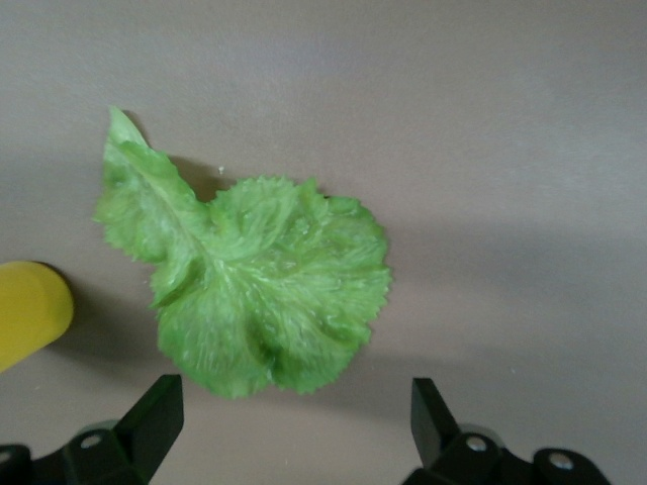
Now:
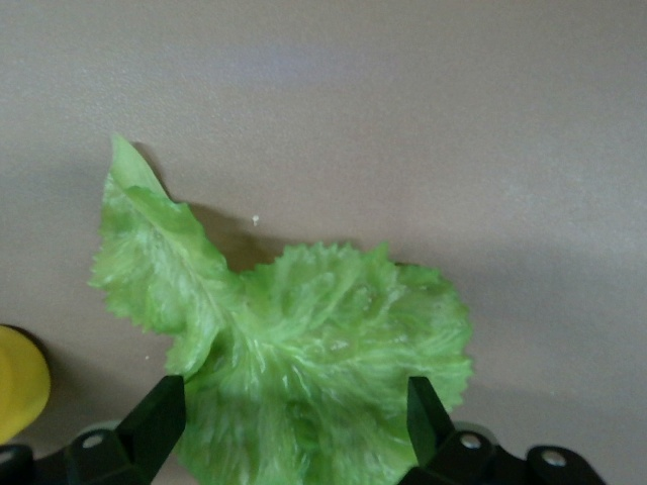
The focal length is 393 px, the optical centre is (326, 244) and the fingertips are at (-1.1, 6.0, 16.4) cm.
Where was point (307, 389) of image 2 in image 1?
[266, 299]
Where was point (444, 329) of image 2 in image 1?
[364, 243]
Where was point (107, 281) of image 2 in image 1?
[107, 220]
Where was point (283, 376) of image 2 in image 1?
[246, 291]
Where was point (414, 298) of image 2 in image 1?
[341, 221]
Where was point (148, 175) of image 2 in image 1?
[135, 134]
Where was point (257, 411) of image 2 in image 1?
[228, 319]
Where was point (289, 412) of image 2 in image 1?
[254, 319]
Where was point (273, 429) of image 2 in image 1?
[242, 333]
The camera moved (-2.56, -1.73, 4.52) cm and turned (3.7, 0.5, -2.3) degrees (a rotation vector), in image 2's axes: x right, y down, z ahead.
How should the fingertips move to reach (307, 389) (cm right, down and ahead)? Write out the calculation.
Same point in image 1: (266, 299)
Lens distortion: small
Without the rotation = (266, 299) rotated by (-3.7, -0.5, 2.3) degrees = (259, 323)
Shift in y = 323 - 389 = -66 px
Pixels from centre = 323 - 244 = 79 px
Depth = (focal length · move down - pixels from centre · move ahead) / shift = (393 · (-1.73) - 79 · 4.52) / (-66) = (-679.89 - 357.08) / (-66) = -1036.97 / (-66) = 15.7 cm
Right of the camera = (x - centre x) · depth / focal length = (307 - 326) · 15.7 / 393 = -0.8 cm
Down from the camera = (y - centre y) · depth / focal length = (389 - 244) · 15.7 / 393 = 5.8 cm
From the fingertips = (right, down, depth) - fingertips = (-0.8, 5.8, 15.7) - (-1.1, 6.0, 16.4) = (0.3, -0.2, -0.7) cm
Between the fingers? yes
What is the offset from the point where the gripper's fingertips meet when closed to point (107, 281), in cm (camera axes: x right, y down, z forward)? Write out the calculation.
Same point in image 1: (107, 220)
Lens distortion: small
Without the rotation = (107, 220) rotated by (-3.7, -0.5, 2.3) degrees = (104, 236)
Shift in y = 236 - 281 = -45 px
Pixels from centre = 236 - 244 = -8 px
Depth = (focal length · move down - pixels from centre · move ahead) / shift = (393 · (-1.73) - (-8) · 4.52) / (-45) = (-679.89 - (-36.16)) / (-45) = -643.73 / (-45) = 14.3 cm
Right of the camera = (x - centre x) · depth / focal length = (107 - 326) · 14.3 / 393 = -8.0 cm
Down from the camera = (y - centre y) · depth / focal length = (281 - 244) · 14.3 / 393 = 1.3 cm
From the fingertips = (right, down, depth) - fingertips = (-8.0, 1.3, 14.3) - (-1.1, 6.0, 16.4) = (-6.9, -4.7, -2.1) cm
Between the fingers? no
